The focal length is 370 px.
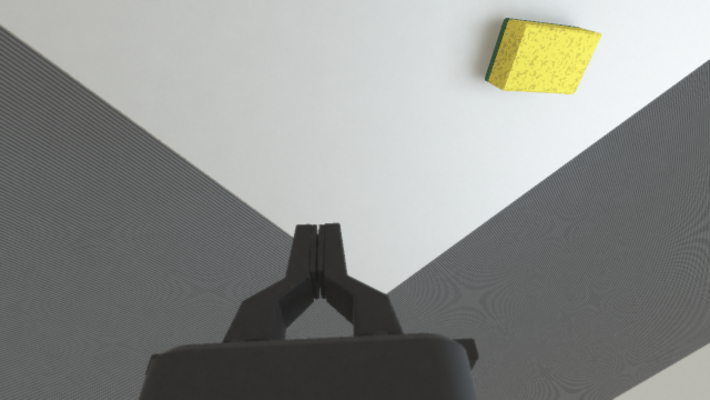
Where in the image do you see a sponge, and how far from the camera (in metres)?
(540, 57), 0.345 metres

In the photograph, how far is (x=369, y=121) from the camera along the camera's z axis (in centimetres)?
37.1

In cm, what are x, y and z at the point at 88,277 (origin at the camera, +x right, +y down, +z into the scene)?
(-86.5, 25.0, 121.2)

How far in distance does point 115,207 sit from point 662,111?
201.1 cm

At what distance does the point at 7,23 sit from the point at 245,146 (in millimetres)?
179

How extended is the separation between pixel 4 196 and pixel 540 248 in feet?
6.612

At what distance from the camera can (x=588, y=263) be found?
2005mm

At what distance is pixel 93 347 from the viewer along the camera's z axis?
4.560 feet

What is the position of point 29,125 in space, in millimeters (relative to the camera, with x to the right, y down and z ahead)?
(-801, -184, 921)

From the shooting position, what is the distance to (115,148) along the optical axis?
1.007 m

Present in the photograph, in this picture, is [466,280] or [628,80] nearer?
[628,80]

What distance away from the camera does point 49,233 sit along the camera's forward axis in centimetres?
109.4

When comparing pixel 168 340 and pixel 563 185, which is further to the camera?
pixel 563 185

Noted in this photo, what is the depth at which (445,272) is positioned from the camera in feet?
5.611

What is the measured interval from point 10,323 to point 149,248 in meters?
0.532

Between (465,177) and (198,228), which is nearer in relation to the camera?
(465,177)

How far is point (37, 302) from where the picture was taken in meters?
1.215

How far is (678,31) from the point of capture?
0.410 m
